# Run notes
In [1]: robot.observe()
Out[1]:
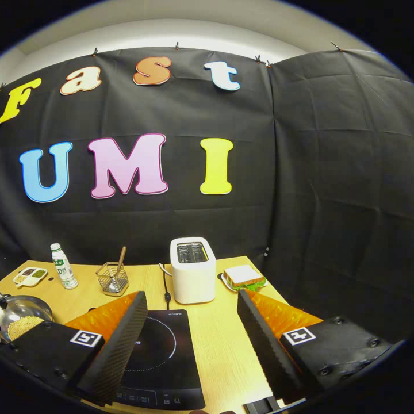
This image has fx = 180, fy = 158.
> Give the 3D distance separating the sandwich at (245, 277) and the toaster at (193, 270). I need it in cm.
20.9 centimeters.
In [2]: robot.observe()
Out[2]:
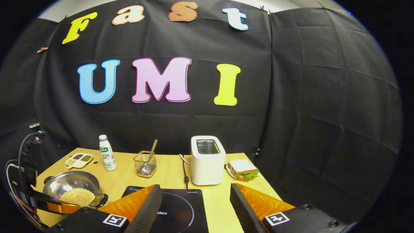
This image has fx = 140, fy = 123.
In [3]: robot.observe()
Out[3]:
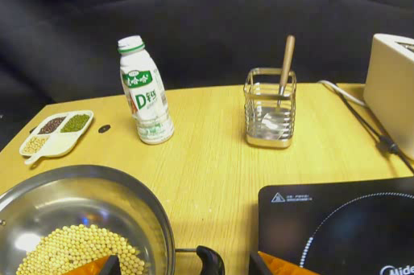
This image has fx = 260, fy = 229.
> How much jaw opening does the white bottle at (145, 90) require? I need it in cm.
6.6 centimeters.
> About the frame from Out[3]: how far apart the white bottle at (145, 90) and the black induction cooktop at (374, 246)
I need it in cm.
40.4 centimeters.
